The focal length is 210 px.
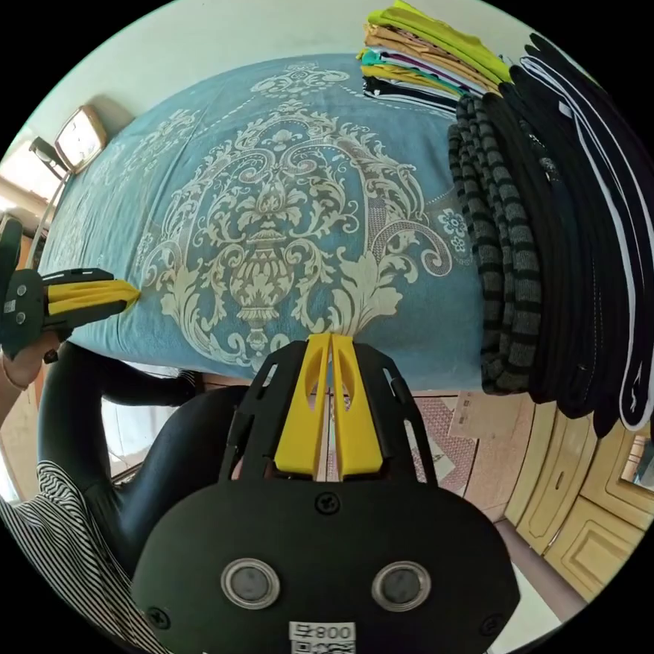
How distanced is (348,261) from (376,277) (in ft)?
0.10

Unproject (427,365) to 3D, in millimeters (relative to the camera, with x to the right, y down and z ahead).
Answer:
(106, 39, 203)

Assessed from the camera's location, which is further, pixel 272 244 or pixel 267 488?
pixel 272 244

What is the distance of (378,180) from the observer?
0.735ft

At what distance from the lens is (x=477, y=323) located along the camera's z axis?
0.19 meters

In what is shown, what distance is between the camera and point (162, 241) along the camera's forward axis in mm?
241

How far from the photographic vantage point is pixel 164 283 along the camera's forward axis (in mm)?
226

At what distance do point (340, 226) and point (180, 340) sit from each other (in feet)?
0.74

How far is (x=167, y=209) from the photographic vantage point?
9.93 inches

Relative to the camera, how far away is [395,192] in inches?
8.67

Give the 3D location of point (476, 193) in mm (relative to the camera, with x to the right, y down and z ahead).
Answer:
(167, -155, 174)

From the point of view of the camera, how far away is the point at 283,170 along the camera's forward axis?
9.37 inches

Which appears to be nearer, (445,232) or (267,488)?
(267,488)

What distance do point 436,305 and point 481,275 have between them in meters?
0.06

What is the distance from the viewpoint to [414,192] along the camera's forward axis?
219mm

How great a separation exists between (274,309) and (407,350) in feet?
0.46

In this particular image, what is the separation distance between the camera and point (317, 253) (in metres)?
0.21

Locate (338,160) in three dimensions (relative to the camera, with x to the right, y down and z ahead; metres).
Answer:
(0.015, -0.225, 0.234)

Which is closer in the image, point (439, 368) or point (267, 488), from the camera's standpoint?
point (267, 488)

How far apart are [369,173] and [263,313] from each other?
0.22 metres

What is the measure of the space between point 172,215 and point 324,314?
291 mm
